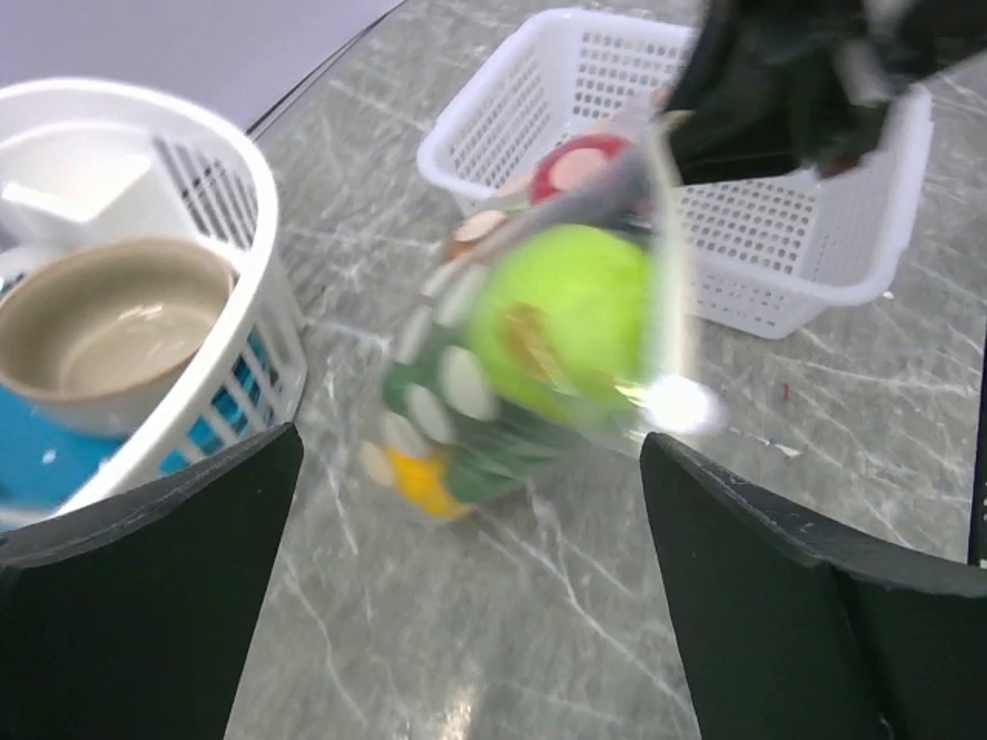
The fingertips would draw even with the smooth lime apple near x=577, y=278 after a forward move of 72 mm.
Relative to my fingers, the smooth lime apple is on my right.
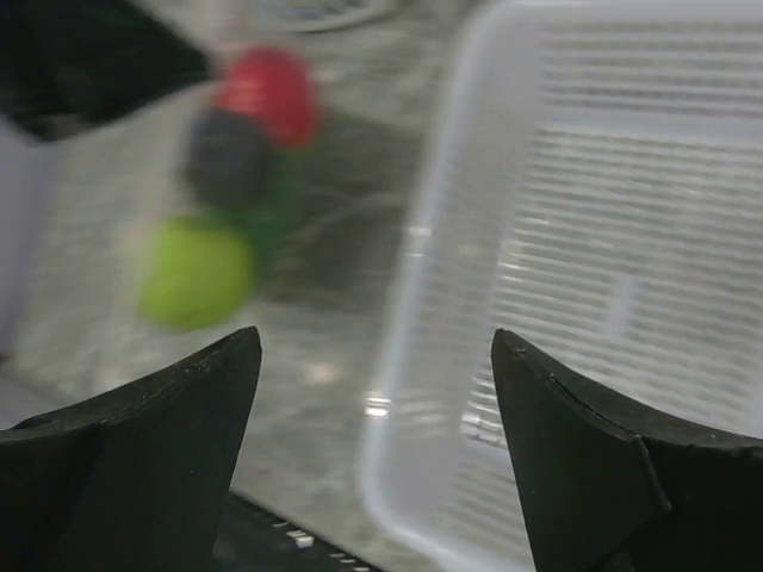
The fingertips would draw even with the smooth lime apple after a forward move of 116 mm.
Relative to my fingers, the smooth lime apple is on my left.
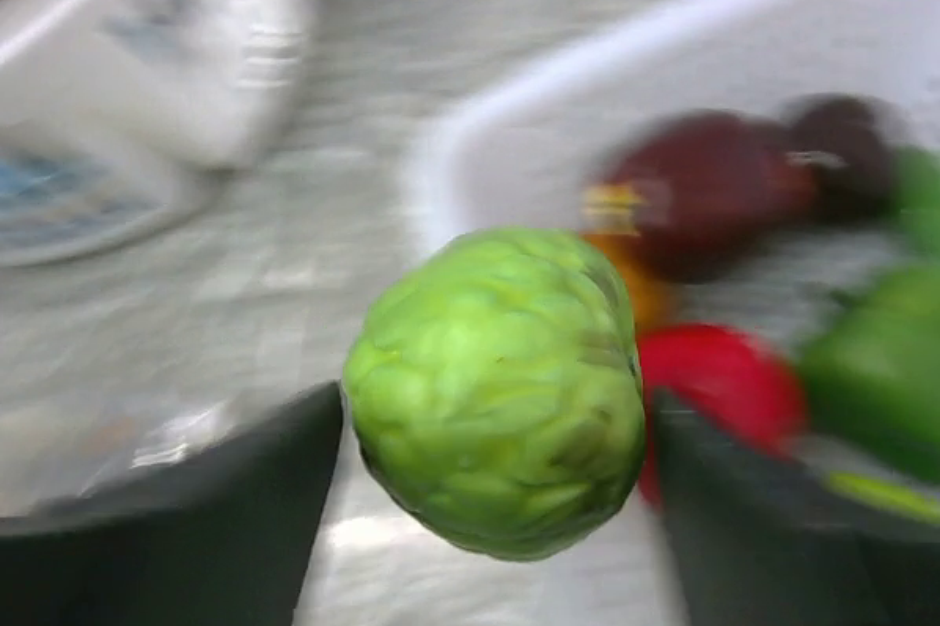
The fingertips would draw even with the green pepper near x=906, y=375 after a forward move of 43 mm.
Relative to my fingers, the green pepper near x=906, y=375 is on my right.
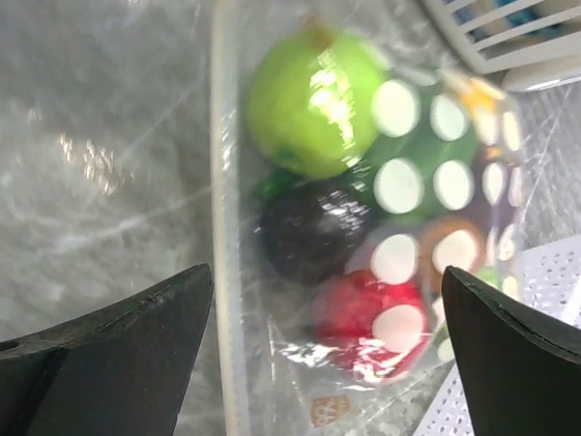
The fingertips would draw even with the smooth lime apple after a forward move of 99 mm.
